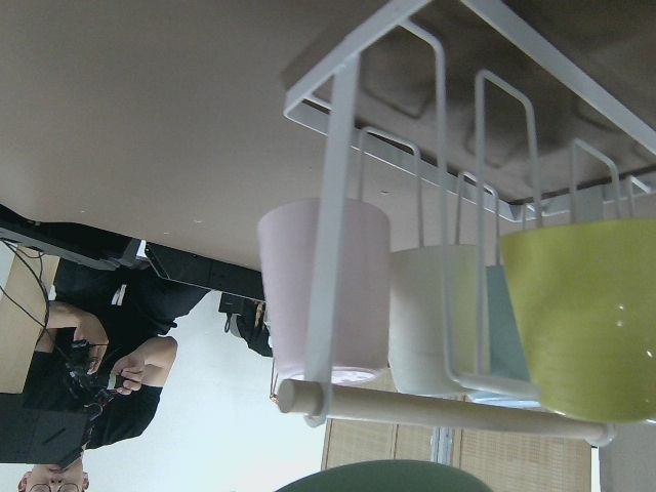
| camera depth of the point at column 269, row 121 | 33 cm |
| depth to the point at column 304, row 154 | 37 cm |
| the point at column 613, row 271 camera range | 20 cm |
